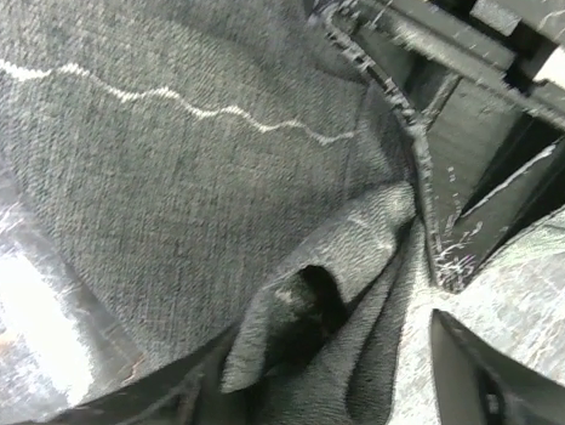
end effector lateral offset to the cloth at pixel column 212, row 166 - 4 centimetres to the left
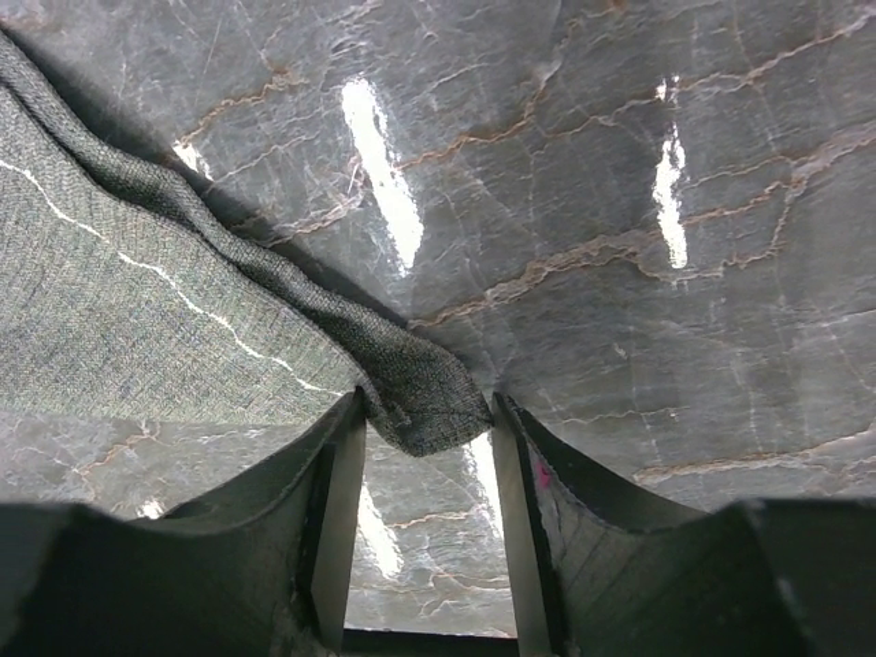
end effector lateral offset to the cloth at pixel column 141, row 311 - 9 centimetres to the left
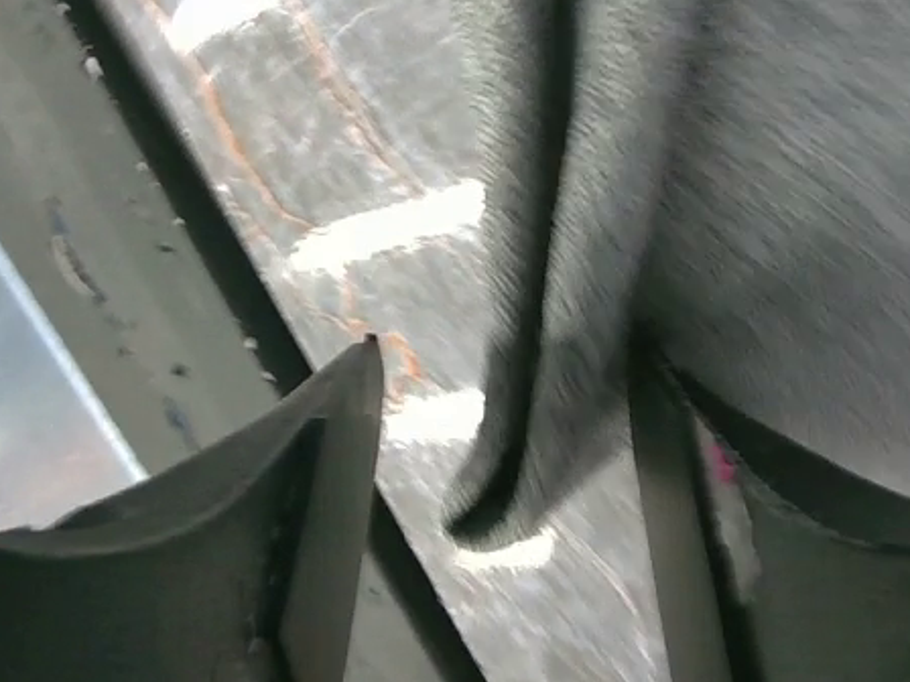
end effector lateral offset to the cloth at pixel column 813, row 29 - 5 centimetres to the right
